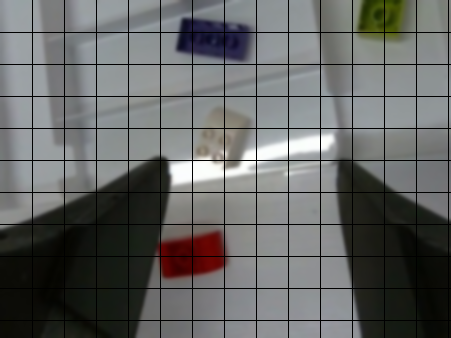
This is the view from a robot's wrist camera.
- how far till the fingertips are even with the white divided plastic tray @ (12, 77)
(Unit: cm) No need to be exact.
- 24 centimetres
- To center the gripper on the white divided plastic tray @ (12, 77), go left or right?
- left
